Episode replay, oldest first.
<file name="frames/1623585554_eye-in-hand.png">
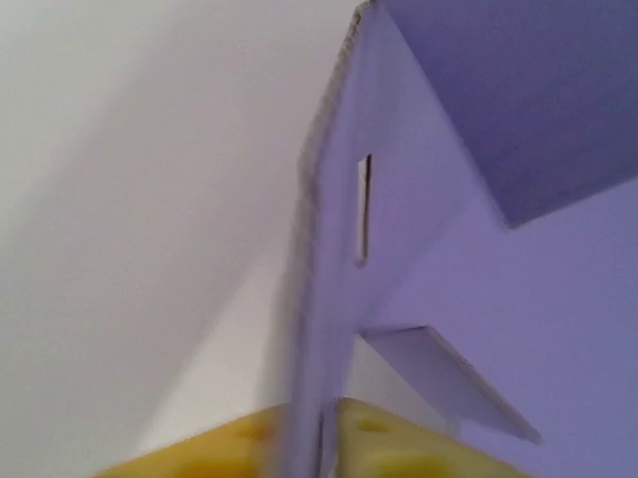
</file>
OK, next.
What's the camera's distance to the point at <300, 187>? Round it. approx. 26 cm
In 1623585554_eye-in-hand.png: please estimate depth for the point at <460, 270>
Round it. approx. 24 cm
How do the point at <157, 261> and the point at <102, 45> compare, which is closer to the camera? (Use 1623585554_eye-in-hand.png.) the point at <157, 261>
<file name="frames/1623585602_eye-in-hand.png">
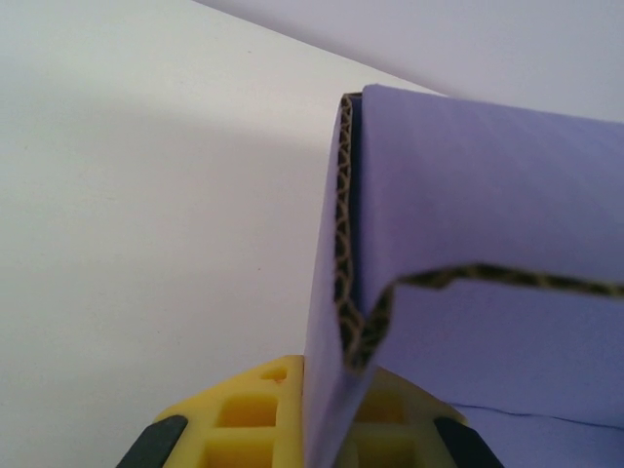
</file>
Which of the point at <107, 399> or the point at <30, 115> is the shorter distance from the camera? the point at <107, 399>
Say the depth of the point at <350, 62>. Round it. approx. 42 cm
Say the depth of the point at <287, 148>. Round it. approx. 31 cm
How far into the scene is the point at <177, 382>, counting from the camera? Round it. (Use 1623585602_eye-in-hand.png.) approx. 19 cm
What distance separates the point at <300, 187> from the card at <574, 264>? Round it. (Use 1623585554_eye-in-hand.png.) approx. 14 cm
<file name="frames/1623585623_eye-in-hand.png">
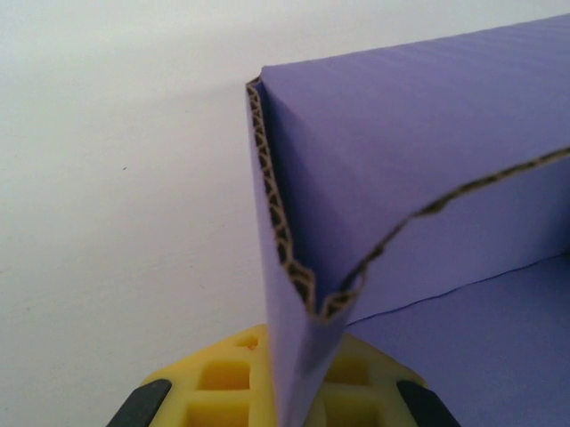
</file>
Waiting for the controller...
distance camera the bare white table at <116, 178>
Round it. approx. 15 cm
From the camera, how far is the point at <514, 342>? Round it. approx. 13 cm
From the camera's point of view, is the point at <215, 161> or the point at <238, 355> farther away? the point at <215, 161>
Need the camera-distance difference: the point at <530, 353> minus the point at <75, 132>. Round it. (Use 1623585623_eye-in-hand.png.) approx. -3 cm
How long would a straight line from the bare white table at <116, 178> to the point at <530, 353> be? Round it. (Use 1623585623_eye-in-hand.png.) approx. 18 cm
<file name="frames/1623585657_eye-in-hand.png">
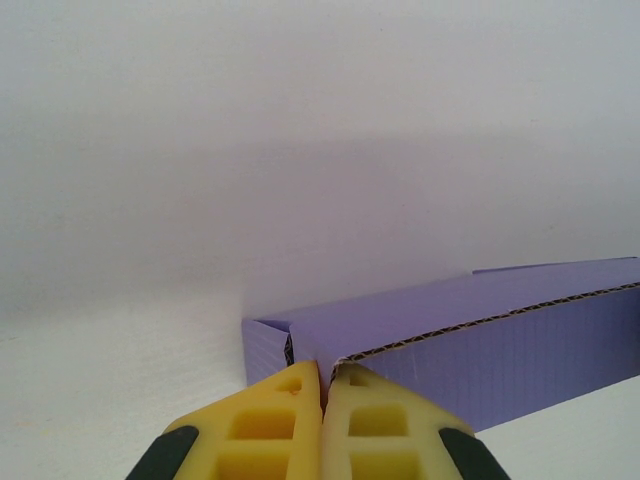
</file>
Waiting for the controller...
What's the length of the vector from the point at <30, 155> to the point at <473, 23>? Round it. approx. 29 cm
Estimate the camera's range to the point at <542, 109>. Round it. approx. 29 cm
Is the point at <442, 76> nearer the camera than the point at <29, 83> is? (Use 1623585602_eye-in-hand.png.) no
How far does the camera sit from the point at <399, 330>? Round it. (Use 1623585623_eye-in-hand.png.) approx. 13 cm
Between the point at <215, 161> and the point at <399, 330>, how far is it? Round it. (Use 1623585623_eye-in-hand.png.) approx. 10 cm
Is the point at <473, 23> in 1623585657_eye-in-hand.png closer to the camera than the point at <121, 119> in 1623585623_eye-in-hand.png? no
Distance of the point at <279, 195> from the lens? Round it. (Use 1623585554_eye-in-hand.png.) approx. 26 cm
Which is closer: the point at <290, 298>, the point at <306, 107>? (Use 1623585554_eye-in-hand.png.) the point at <290, 298>
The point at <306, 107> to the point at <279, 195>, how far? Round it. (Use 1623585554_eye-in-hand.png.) approx. 5 cm
